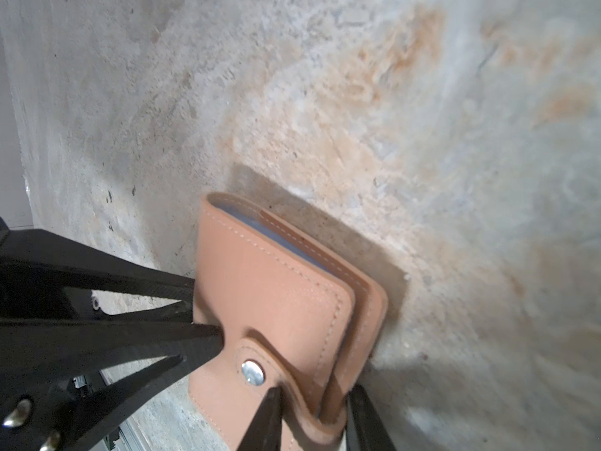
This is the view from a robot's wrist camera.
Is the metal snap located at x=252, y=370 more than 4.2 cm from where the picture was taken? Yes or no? Yes.
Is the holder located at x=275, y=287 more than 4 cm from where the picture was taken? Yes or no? Yes.
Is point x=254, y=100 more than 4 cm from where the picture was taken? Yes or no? Yes.
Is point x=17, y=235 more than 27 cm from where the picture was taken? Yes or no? No.
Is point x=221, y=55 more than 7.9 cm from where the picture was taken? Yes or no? Yes.
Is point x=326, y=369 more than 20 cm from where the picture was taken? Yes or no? No.
